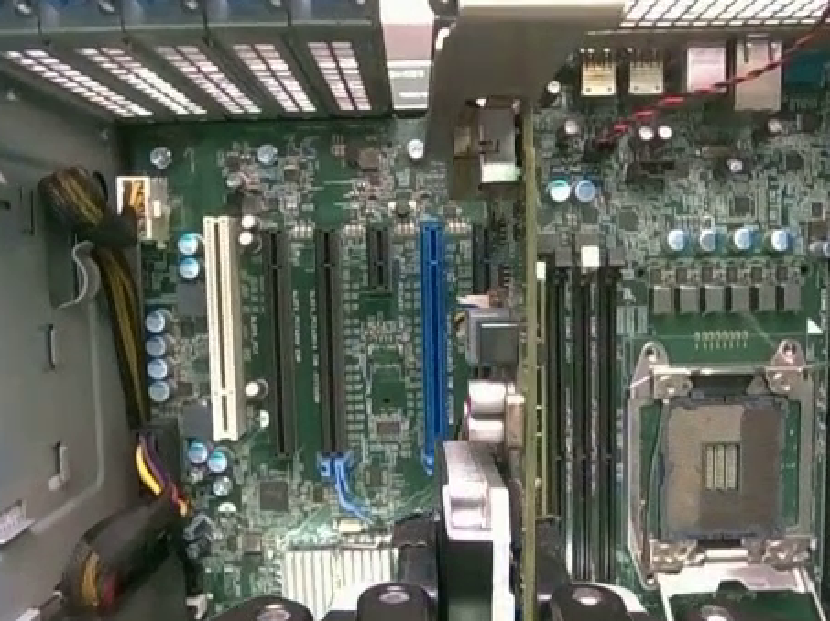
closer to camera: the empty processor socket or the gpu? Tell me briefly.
The gpu is closer.
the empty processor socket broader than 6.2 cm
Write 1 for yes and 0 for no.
0
